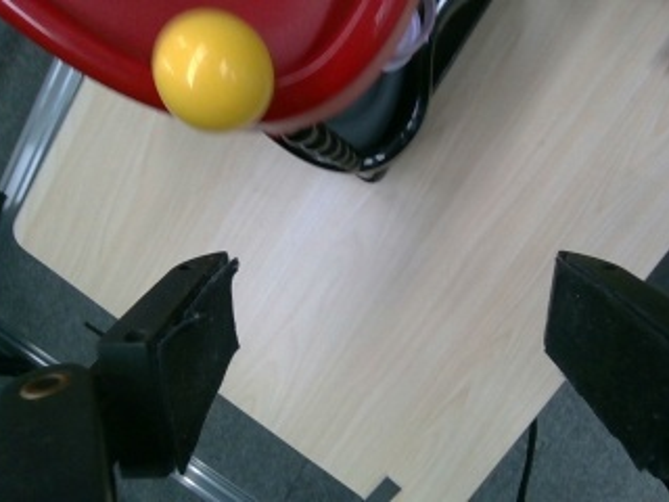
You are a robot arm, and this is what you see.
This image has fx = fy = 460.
Please compute the straight-line distance between the point at x=598, y=383 and the yellow knob at x=214, y=70.
~110 mm

Please report the distance between the lens and the yellow knob at x=214, y=70.
~114 mm

Tell me the distance from the camera to the point at x=649, y=78.
~397 mm

From this vantage point, how far off is the point at x=84, y=128?
~507 mm

Does the point at x=237, y=425 or the point at x=427, y=423 sit farther from the camera?
The point at x=237, y=425

